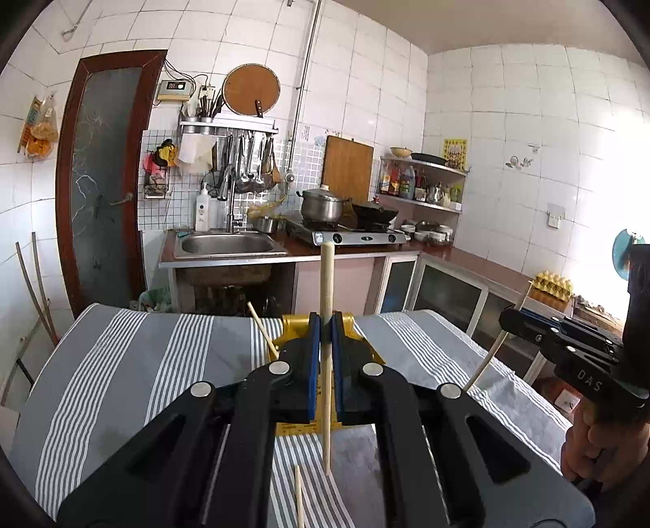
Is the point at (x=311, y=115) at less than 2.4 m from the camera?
Yes
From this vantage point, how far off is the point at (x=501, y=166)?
151 cm
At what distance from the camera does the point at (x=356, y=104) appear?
166 cm
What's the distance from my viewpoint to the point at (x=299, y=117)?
148 cm
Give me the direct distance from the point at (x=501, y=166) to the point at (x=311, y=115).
150 cm
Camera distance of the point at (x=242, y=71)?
116 cm
